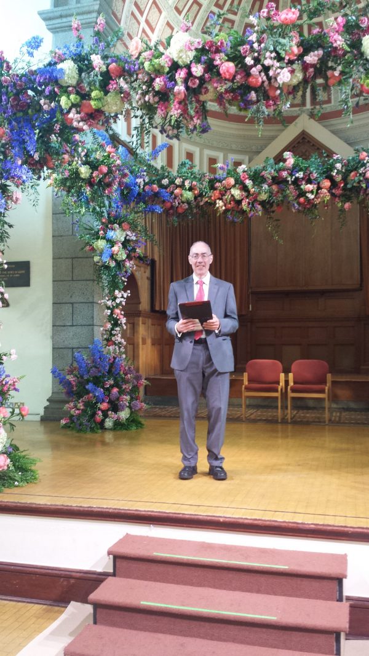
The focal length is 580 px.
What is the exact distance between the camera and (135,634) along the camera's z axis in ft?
8.38

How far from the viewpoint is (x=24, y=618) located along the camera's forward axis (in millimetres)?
2969

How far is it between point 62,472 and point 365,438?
126 inches

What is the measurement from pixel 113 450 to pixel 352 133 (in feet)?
25.4

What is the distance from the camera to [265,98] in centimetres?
348

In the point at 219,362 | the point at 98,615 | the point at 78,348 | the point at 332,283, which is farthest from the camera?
the point at 332,283

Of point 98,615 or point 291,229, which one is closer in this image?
point 98,615

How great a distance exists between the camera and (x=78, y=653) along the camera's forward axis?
2.36 m

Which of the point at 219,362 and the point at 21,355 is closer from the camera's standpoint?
the point at 219,362

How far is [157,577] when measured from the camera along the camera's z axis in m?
2.85

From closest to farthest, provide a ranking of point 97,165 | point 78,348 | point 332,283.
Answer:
point 97,165 → point 78,348 → point 332,283

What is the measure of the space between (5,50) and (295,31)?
5010 millimetres

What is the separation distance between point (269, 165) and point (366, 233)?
4.33 m

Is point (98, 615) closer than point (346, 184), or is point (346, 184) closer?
point (98, 615)

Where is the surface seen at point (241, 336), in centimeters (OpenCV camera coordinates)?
(102, 15, 1045)

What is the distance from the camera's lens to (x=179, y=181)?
626cm

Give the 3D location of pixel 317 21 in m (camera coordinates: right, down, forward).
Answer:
(2.23, -5.12, 9.74)

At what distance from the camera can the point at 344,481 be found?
3992 millimetres

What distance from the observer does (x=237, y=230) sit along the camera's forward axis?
33.4 feet

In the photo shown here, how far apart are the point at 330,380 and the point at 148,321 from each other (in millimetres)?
3176

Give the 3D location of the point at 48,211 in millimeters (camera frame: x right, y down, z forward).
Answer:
(-1662, -1426, 7109)

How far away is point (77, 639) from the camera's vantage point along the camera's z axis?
97.0 inches

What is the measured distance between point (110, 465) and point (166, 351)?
575cm
